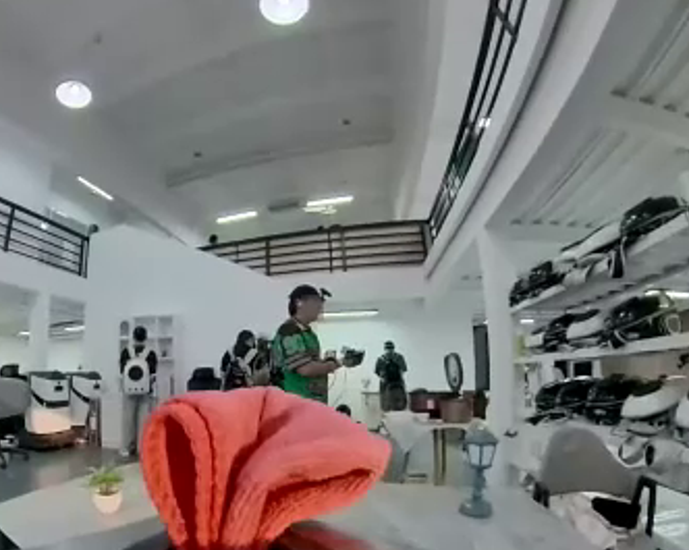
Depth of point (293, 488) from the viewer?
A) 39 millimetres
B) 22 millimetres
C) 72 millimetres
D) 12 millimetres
C)
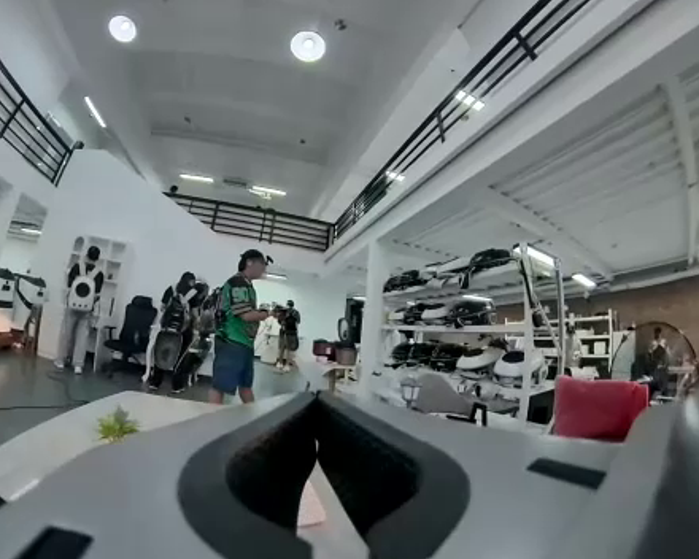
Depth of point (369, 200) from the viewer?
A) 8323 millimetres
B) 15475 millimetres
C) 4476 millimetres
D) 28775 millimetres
C)
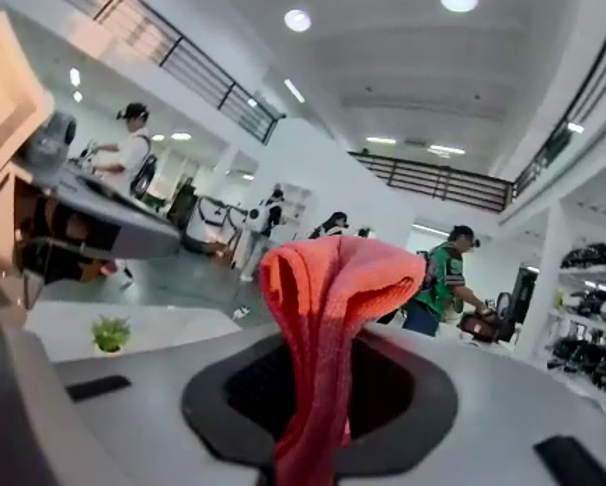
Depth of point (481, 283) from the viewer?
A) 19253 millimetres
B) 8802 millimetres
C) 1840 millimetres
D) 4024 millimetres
D)
